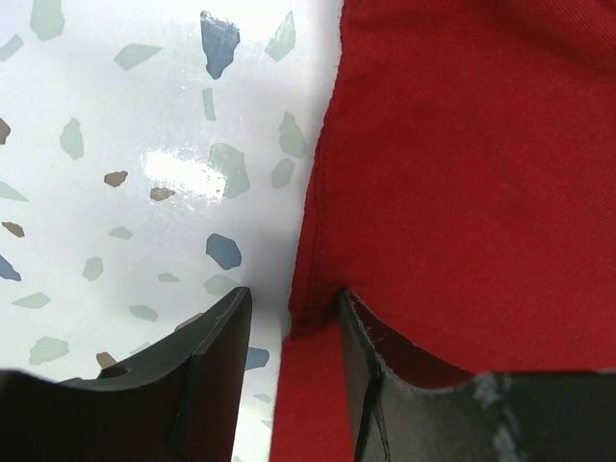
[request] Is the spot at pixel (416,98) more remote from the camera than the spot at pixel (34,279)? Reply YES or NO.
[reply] NO
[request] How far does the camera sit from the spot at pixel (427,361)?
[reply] 7.8 centimetres
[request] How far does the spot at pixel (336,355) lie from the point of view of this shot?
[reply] 16.2 centimetres
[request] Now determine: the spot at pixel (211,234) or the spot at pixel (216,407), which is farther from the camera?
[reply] the spot at pixel (211,234)
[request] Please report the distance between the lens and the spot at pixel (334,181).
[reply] 13.4 centimetres
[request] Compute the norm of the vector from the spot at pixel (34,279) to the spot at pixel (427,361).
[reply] 15.0 centimetres
